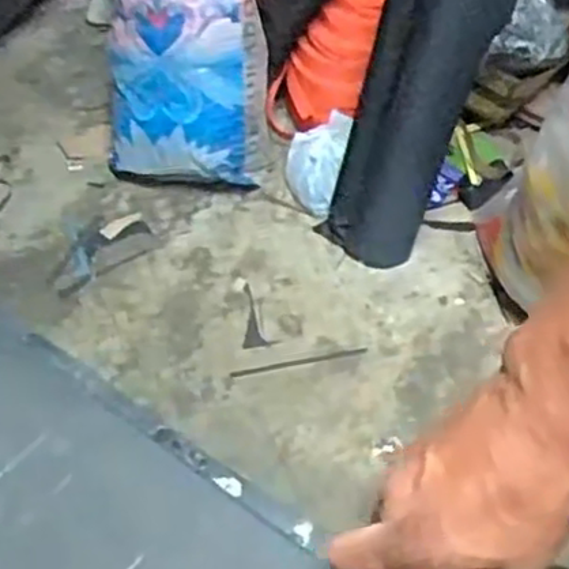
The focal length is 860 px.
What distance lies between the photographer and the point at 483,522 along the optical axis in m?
0.386

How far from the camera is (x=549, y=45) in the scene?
1612 millimetres

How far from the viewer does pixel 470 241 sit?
162.3 cm

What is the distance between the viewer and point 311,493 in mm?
1371

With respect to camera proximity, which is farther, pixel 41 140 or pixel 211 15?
pixel 41 140

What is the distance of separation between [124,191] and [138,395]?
1.387 ft

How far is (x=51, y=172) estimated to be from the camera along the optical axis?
67.08 inches

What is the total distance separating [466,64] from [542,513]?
136.1cm

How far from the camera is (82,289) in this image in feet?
5.061

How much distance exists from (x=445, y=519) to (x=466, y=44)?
1333 millimetres

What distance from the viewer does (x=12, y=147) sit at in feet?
5.749

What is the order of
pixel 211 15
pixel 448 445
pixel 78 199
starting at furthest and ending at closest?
1. pixel 78 199
2. pixel 211 15
3. pixel 448 445

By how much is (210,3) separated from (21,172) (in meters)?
0.518

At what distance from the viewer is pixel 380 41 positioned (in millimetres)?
1512

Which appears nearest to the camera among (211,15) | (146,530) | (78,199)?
(146,530)

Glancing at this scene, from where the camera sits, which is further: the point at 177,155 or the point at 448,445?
the point at 177,155

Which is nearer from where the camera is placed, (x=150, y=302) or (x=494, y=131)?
(x=150, y=302)

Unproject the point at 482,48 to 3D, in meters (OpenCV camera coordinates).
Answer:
(0.378, -0.451, 1.592)

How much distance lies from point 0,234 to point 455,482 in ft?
4.505

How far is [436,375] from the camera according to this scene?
1.456m

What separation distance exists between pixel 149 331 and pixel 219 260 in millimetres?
190

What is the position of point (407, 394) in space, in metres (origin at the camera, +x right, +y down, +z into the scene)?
(0.206, 0.182, 1.439)

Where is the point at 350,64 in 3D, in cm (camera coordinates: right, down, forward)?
(12.7, -42.6, 163.7)
